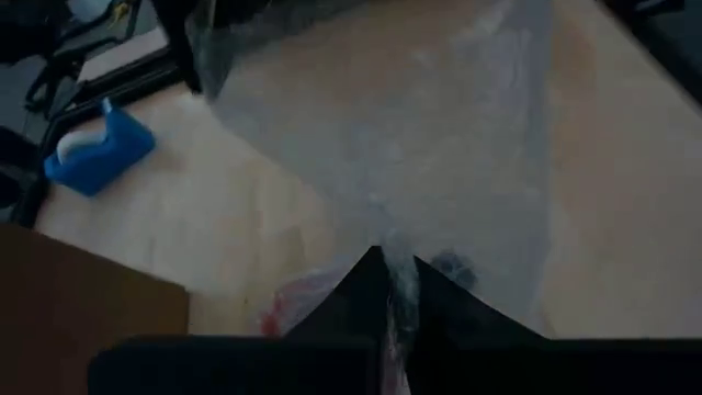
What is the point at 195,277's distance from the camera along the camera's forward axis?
34.6cm

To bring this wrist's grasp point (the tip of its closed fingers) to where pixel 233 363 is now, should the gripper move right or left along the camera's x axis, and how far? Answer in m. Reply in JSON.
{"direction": "left", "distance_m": 0.022}

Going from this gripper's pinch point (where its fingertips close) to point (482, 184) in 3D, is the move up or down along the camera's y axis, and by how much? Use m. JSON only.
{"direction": "up", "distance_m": 0.033}

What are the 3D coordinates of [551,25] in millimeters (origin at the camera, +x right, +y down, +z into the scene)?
(199, -176, 354)

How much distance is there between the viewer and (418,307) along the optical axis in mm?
75

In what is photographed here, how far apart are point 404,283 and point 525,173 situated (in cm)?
24.7

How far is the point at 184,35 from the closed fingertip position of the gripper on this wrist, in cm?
11.5

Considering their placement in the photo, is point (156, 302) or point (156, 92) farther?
point (156, 92)

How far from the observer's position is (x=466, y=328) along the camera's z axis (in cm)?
6.0

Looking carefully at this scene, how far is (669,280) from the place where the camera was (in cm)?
22.8

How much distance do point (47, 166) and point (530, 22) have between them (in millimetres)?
577

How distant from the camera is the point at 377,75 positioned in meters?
0.397

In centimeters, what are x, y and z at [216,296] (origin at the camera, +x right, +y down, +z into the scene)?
(-12.7, 8.9, 32.8)

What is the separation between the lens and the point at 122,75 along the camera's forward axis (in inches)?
21.57

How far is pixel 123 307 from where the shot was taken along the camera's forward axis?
0.866 feet

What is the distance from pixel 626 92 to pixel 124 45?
0.727m

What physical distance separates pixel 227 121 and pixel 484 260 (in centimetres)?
34.2

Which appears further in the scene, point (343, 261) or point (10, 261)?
point (343, 261)

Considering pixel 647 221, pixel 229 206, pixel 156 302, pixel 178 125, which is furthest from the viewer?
pixel 178 125

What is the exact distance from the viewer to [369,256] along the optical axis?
0.097 m

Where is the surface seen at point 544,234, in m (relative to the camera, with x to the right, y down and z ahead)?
(0.143, 0.025, 0.264)

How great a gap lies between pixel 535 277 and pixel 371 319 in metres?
0.231

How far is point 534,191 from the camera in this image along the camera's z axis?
0.924 feet

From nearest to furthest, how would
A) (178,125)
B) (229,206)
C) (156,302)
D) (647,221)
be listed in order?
1. (647,221)
2. (156,302)
3. (229,206)
4. (178,125)

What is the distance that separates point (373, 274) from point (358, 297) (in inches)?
0.51

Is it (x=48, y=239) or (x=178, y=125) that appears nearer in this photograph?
(x=48, y=239)

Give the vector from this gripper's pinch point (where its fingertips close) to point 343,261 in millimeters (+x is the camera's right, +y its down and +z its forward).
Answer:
(-19, 33, 194)
